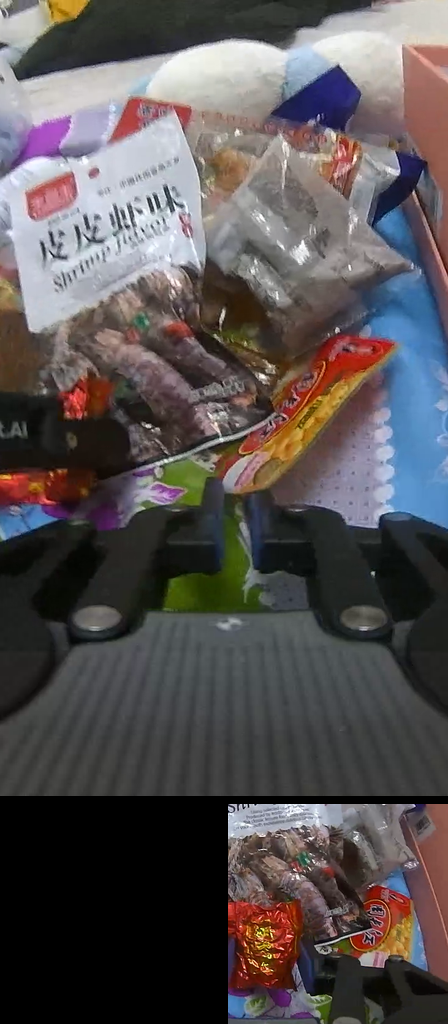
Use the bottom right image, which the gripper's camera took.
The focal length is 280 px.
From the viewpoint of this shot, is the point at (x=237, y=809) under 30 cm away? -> Yes.
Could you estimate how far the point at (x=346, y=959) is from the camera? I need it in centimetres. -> That's 10.8 cm.
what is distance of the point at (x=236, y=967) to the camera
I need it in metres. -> Roughly 0.138 m from the viewpoint.
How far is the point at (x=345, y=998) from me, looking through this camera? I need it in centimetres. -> That's 8.0 cm.
